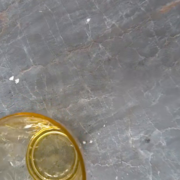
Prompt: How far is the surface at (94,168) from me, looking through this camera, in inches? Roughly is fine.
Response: 8

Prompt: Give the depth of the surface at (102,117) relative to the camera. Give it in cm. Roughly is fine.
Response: 22

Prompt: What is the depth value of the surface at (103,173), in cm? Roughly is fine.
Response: 21

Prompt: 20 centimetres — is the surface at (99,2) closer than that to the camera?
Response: no

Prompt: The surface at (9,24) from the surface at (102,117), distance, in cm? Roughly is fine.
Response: 15

